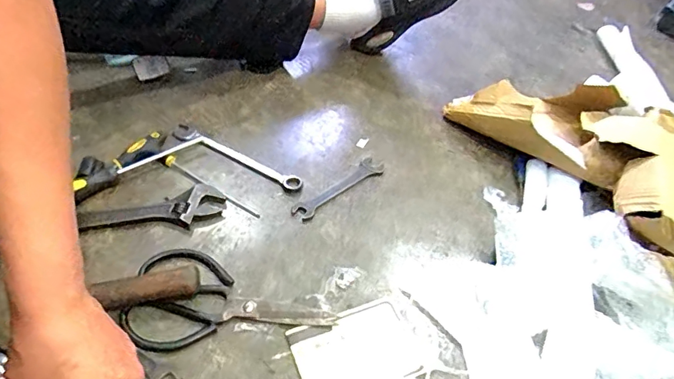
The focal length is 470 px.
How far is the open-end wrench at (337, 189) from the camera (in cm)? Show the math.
Opposite edges: (294, 215), (375, 164)
True size across the line of sight ≈ 13.3 cm
Apparent size = √((375 − 294)² + (215 − 164)²) = 96 px
Distance = focal length × true size / apparent size = 470 × 13.3 / 96 = 65.1 cm
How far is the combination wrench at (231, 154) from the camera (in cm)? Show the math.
Opposite edges: (174, 128), (301, 189)
True size across the line of sight ≈ 19.9 cm
Apparent size = √((301 − 174)² + (189 − 128)²) = 141 px
Distance = focal length × true size / apparent size = 470 × 19.9 / 141 = 66.3 cm
